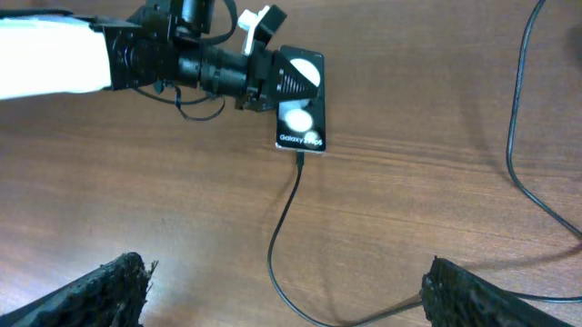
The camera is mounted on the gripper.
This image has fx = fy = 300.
Input: Please report the distance between the lens and the charger near column 300, row 159. Measure in inches. No need to be exact.
Output: About 17 inches
Input: How much is the distance from pixel column 203, row 120 to the charger near column 300, row 159? Measure in inches. No need to be exact.
Output: About 7 inches
Input: Quick one: pixel column 203, row 120 or pixel column 77, row 33, which is farther out from the camera?
Output: Pixel column 203, row 120
Input: Tell me the distance from the viewpoint to pixel column 446, row 274. Measure in inches. No need to be exact.
Output: About 3 inches
Input: At what distance from the camera does pixel column 311, row 52 appear? Measure in inches. No need to be exact.
Output: About 18 inches
